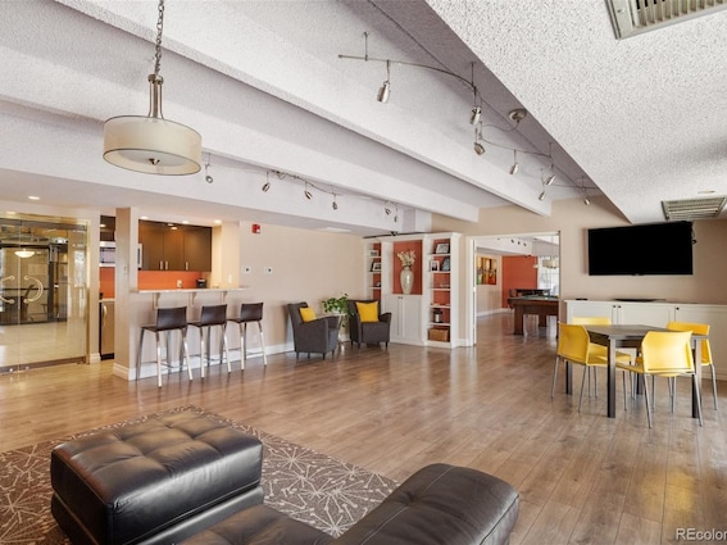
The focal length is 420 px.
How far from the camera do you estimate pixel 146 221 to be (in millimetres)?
7493

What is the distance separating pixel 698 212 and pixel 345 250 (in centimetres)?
597

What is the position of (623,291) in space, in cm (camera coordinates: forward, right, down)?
(714, 434, 32)

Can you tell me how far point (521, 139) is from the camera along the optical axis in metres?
4.42

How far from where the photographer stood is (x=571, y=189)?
682 cm

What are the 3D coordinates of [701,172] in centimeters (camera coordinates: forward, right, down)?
(367, 289, -85)

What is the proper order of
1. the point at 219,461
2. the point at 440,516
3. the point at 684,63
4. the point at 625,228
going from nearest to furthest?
the point at 440,516 < the point at 684,63 < the point at 219,461 < the point at 625,228

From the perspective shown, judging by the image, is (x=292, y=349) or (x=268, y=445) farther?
(x=292, y=349)

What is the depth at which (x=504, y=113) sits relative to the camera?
3707mm

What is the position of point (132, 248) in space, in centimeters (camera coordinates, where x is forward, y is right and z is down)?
(575, -324, -34)

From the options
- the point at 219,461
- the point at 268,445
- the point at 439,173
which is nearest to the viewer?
the point at 219,461

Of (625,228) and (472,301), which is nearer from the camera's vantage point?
(625,228)

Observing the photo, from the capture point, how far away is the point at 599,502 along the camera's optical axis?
2.65 m

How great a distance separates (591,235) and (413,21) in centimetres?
615

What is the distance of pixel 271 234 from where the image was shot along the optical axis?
7.66 m

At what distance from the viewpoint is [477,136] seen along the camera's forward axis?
4085 millimetres

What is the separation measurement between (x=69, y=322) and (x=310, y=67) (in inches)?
249

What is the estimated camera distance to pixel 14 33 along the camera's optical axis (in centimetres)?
233

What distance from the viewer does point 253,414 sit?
13.8ft

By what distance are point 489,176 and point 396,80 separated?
2369 millimetres

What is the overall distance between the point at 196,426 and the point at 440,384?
3.65 m

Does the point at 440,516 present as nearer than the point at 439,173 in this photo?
Yes

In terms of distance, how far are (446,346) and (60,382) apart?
637cm
